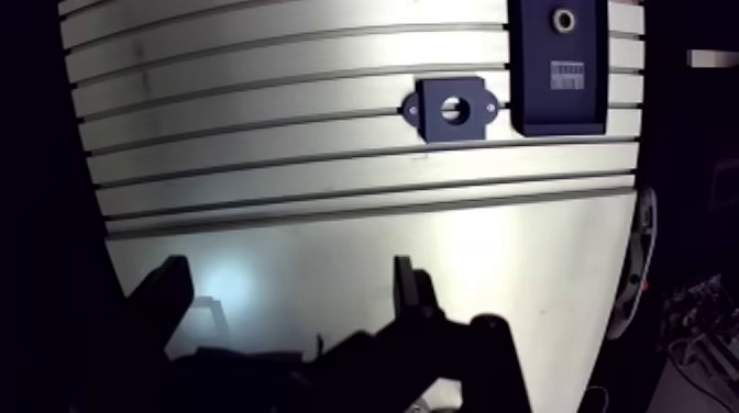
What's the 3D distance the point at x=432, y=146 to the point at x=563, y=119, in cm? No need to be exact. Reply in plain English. That's roughly 18 cm.
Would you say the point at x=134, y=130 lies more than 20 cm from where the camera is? Yes.
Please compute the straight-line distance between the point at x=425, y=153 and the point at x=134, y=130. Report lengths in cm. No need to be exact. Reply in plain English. approx 38 cm
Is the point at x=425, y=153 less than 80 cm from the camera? Yes.
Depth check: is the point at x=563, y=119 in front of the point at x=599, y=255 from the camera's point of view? Yes.
